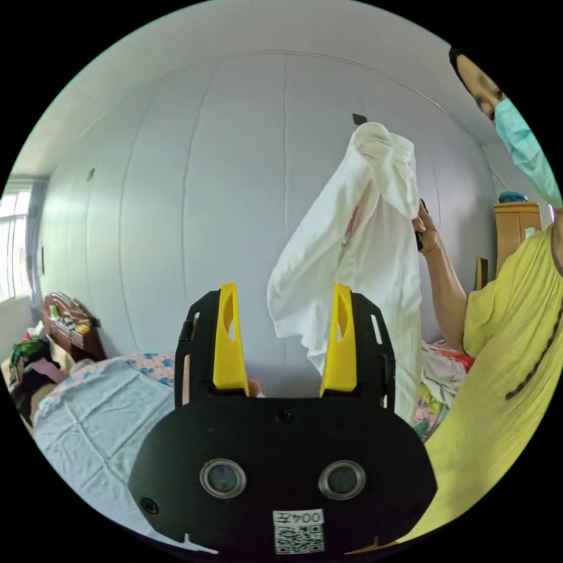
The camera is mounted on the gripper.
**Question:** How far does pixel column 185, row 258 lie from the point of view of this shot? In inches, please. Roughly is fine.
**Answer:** 29 in

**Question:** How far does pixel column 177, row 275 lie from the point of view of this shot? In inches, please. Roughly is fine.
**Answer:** 29 in

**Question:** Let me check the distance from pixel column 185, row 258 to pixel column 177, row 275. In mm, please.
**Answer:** 99 mm

